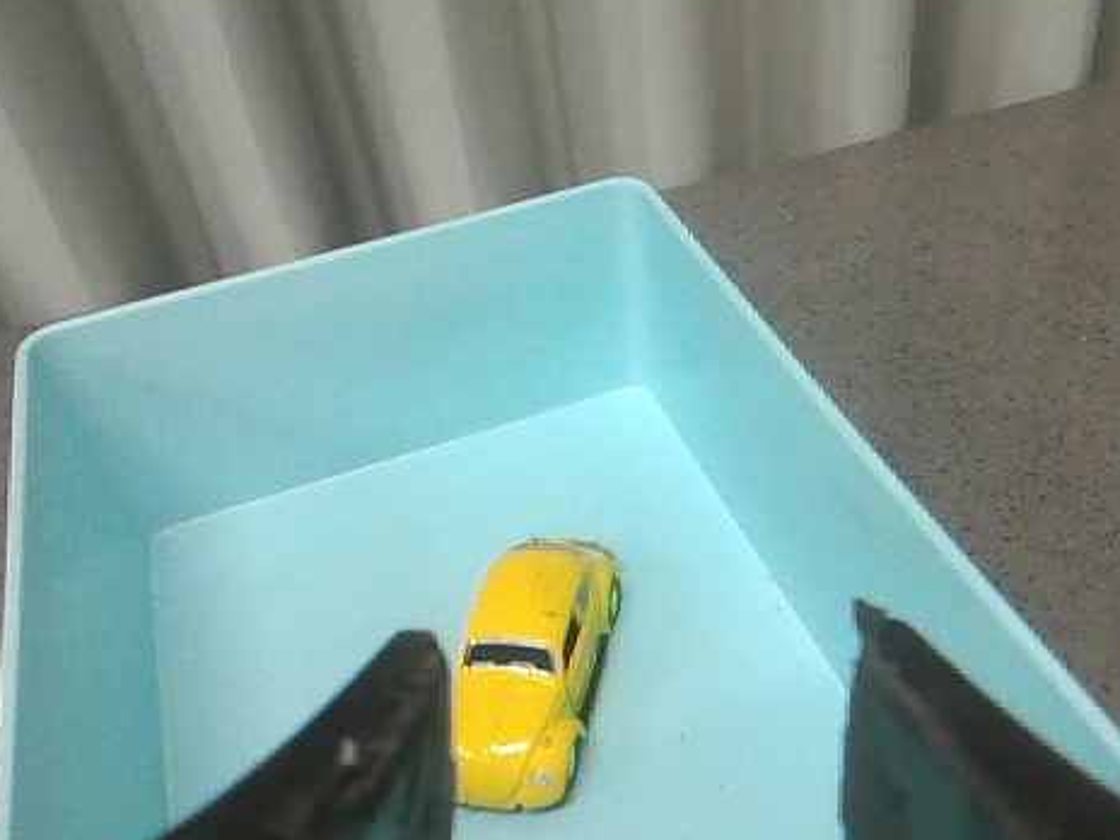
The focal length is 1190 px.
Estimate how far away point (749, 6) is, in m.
0.67
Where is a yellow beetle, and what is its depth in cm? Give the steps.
Position in the image: (527, 674)
Endpoints: (494, 810), (562, 539)
Size in the image = √((562 − 494)² + (810 − 539)²) = 279 px
Physical size ≈ 9.2 cm
Depth = focal length × physical size ÷ size in the image = 1190 × 9.2 ÷ 279 = 39.2 cm
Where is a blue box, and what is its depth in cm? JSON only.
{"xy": [812, 413], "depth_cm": 35.7}
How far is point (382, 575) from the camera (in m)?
0.45
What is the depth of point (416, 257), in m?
0.44
